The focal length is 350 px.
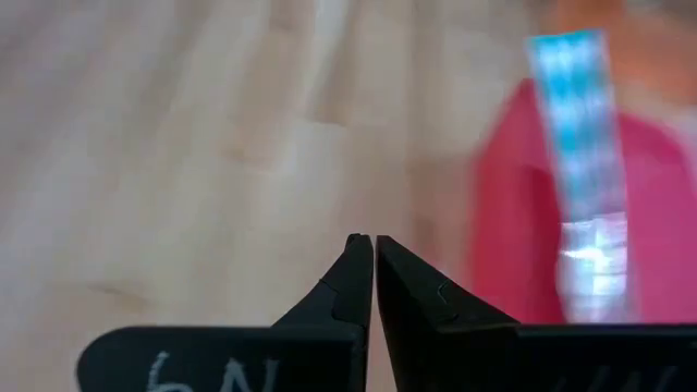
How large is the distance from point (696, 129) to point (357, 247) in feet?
1.38

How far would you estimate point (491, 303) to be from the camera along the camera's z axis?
21.3cm

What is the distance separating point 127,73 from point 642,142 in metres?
0.37

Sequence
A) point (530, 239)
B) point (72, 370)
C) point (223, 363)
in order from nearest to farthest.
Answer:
1. point (223, 363)
2. point (72, 370)
3. point (530, 239)

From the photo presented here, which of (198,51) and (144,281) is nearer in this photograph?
(144,281)

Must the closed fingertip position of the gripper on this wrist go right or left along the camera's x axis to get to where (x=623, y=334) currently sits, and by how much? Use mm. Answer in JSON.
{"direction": "right", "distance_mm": 18}

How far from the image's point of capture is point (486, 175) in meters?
0.24

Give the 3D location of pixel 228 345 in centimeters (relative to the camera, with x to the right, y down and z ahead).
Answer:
(-1.2, 1.5, 3.4)

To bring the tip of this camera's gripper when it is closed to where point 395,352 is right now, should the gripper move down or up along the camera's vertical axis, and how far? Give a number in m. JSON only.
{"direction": "down", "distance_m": 0.019}

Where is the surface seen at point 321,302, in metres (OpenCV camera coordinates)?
(-0.005, 0.020, 0.065)

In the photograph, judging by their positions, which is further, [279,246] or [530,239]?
[530,239]

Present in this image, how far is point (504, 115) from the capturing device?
0.774ft

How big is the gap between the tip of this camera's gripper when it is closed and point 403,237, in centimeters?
12.1

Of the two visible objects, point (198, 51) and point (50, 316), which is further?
point (198, 51)

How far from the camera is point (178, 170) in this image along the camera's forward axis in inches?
8.82

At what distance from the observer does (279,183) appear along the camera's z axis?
23.2 cm

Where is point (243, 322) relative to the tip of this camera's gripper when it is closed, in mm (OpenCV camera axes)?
(-65, 50, 77)

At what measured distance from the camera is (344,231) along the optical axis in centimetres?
22.3

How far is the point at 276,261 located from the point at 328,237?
1.36 inches

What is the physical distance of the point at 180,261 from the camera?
196 mm

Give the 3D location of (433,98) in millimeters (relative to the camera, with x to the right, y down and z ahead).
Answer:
(74, -80, 299)

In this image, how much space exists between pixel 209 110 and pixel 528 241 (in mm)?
240

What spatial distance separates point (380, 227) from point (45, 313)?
0.18 meters

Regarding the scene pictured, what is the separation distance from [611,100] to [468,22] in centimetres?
16.0

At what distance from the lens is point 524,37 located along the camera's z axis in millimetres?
371

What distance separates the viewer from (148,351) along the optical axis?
34mm

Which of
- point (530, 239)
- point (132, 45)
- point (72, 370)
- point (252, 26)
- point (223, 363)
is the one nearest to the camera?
point (223, 363)
